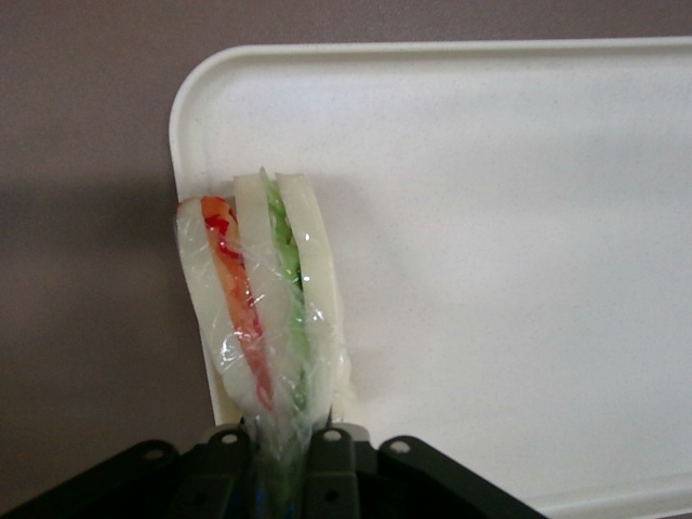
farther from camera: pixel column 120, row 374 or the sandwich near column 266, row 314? pixel column 120, row 374
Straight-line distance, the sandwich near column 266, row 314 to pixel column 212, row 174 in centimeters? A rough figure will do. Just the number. 8
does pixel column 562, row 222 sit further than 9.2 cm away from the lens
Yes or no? Yes.
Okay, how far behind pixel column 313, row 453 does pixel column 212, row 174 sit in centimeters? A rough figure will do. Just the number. 7
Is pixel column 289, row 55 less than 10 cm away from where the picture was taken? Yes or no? No.
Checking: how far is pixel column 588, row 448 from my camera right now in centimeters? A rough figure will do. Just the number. 25
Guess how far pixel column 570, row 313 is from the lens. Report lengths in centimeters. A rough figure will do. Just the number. 22
